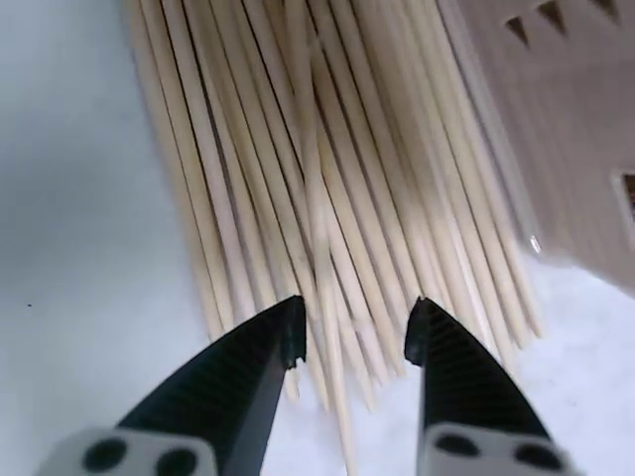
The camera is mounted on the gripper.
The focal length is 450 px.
[request] The surface at (564,267) is how far from the camera? Roughly is fine. Write numbers in words.
[reply] six inches
[request] What distance is the surface at (460,107) from the camera at? Roughly is fine. Write numbers in words.
[reply] six inches
[request] What depth would a depth sensor at the camera report for the surface at (144,144)? Roughly is fine. Write numbers in words.
[reply] six inches
[request] Along the viewing direction, how far away is the surface at (393,27)? Roughly is fine. Write numbers in words.
[reply] five inches
[request] Give me the direct distance from the surface at (419,134) to the surface at (460,284). Roughly is fine. Write numbers in words.
[reply] two inches
